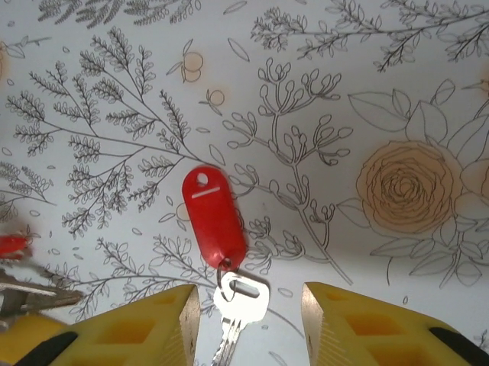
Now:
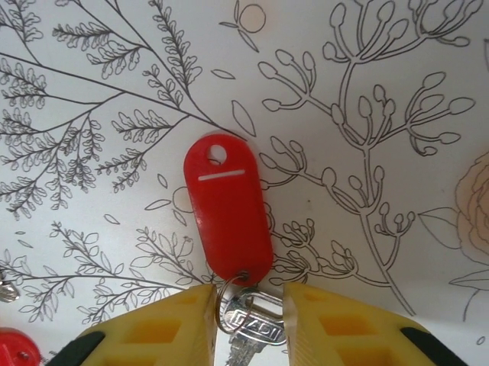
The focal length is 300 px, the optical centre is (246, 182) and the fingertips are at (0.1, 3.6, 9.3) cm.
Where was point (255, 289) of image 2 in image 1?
[235, 274]
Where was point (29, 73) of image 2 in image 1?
[90, 142]
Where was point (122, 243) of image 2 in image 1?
[143, 248]
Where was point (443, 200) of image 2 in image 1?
[350, 193]
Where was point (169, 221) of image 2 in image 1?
[174, 228]
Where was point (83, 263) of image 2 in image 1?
[117, 267]
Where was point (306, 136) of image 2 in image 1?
[256, 162]
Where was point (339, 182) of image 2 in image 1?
[281, 189]
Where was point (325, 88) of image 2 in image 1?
[263, 131]
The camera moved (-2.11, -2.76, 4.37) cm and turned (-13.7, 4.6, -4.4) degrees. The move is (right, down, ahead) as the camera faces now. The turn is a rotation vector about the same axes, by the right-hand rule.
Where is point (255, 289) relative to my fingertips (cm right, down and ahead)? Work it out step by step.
Match in image 1: (235, 274)
Lens distortion: small
Without the rotation = (235, 274) rotated by (13.7, -4.6, 4.4) degrees = (208, 198)
Shift in y = 198 - 289 = -91 px
Pixels from centre = 198 - 182 = 16 px
Depth = (focal length × move down - pixels from centre × move ahead) / shift = (300 × (-2.76) - 16 × 4.37) / (-91) = (-828 - 69.92) / (-91) = -897.92 / (-91) = 9.9 cm
Right of the camera = (x - centre x) × depth / focal length = (255 - 246) × 9.9 / 300 = 0.3 cm
Down from the camera = (y - centre y) × depth / focal length = (289 - 182) × 9.9 / 300 = 3.5 cm
Offset = (right, down, depth) - fingertips = (0.3, 3.5, 9.9) - (0.1, 3.6, 9.3) = (0.2, -0.1, 0.6) cm
Would closing now pinch that exact spot? maybe
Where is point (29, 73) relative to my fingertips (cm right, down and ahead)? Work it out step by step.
Match in image 1: (90, 142)
Lens distortion: small
Without the rotation = (90, 142) rotated by (13.7, -4.6, 4.4) degrees = (52, 46)
Shift in y = 46 - 73 = -27 px
Pixels from centre = 46 - 182 = -136 px
Depth = (focal length × move down - pixels from centre × move ahead) / shift = (300 × (-2.76) - (-136) × 4.37) / (-27) = (-828 - (-594.32)) / (-27) = -233.68 / (-27) = 8.7 cm
Right of the camera = (x - centre x) × depth / focal length = (29 - 246) × 8.7 / 300 = -6.3 cm
Down from the camera = (y - centre y) × depth / focal length = (73 - 182) × 8.7 / 300 = -3.2 cm
Offset = (right, down, depth) - fingertips = (-6.3, -3.2, 8.7) - (0.1, 3.6, 9.3) = (-6.4, -6.8, -0.6) cm
Would closing now pinch that exact spot? no
